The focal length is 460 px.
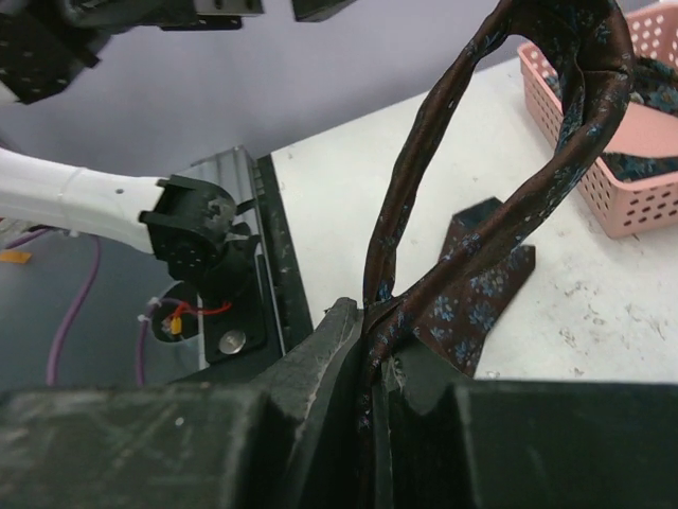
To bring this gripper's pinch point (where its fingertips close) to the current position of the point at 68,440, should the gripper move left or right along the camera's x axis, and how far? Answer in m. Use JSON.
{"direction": "left", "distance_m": 0.027}

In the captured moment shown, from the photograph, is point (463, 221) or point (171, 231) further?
point (463, 221)

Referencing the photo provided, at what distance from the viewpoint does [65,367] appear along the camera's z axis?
566 mm

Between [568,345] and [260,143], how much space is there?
0.561 meters

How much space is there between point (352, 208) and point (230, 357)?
9.37 inches

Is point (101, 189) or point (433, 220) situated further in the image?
point (433, 220)

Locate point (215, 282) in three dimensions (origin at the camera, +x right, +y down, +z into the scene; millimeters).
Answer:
(-133, 30, 512)

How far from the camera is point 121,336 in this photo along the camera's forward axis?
0.573m

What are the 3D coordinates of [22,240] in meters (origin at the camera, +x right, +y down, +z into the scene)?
(-0.498, -0.023, 0.760)

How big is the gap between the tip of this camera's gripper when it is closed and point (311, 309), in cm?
37.1

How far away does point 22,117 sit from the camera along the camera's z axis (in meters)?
0.661

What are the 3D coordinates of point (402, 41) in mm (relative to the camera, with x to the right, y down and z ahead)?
(97, -325, 696)

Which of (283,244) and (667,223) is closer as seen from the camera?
(667,223)

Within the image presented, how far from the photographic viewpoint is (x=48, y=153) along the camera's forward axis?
27.60 inches

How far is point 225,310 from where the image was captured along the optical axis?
1.750 ft

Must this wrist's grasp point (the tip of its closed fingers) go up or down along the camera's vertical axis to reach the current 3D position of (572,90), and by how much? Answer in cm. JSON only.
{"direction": "up", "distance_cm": 6.3}

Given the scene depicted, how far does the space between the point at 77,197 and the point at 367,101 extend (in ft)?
1.526

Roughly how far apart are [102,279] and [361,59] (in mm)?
492

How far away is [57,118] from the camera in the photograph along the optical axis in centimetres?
67.1

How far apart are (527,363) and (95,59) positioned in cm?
41.4

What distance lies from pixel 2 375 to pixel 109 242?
0.704 ft

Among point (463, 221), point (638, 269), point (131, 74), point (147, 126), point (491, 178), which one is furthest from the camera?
point (147, 126)

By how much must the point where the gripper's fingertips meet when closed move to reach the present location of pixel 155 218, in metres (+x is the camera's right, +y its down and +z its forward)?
(-0.180, -0.051, 0.295)

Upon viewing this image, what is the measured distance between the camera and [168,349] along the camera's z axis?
0.536 meters

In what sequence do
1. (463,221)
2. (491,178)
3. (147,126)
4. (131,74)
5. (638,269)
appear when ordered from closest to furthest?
(638,269) → (463,221) → (491,178) → (131,74) → (147,126)

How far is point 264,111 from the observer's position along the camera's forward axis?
2.393ft

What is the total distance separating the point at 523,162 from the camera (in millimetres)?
561
